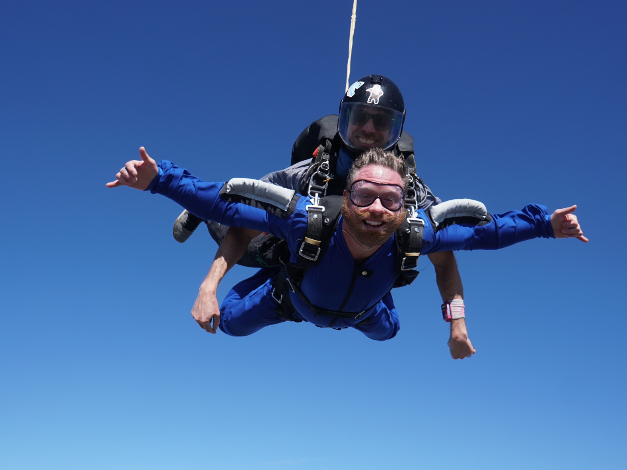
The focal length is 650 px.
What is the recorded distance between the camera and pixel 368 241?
3.91 meters

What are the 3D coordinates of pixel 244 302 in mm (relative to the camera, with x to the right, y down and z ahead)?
(-550, 540, 5181)

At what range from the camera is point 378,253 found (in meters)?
4.05

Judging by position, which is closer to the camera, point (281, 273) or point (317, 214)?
point (317, 214)

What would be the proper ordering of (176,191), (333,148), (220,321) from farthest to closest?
1. (220,321)
2. (333,148)
3. (176,191)

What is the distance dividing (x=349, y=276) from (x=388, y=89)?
4.45ft

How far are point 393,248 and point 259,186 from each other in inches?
36.4

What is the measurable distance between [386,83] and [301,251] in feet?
4.80

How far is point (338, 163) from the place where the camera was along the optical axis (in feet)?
14.7

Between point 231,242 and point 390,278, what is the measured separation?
1186 mm

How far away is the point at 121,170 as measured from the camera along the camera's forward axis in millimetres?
3625

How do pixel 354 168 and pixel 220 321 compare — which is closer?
pixel 354 168

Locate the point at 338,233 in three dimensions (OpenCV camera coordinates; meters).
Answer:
(0.16, -0.01, 3.99)

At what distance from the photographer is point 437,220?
4.09 metres

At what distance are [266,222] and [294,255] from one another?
0.95 ft

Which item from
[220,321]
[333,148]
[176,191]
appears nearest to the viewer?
[176,191]

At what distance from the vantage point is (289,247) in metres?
4.14

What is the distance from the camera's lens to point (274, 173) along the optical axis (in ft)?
15.6

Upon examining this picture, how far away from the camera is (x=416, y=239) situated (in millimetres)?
3934

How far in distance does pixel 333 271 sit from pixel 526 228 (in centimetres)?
128

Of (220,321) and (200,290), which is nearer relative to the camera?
(200,290)

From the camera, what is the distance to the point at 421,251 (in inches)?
159

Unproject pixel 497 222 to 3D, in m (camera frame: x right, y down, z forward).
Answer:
(1.19, -0.08, 4.15)
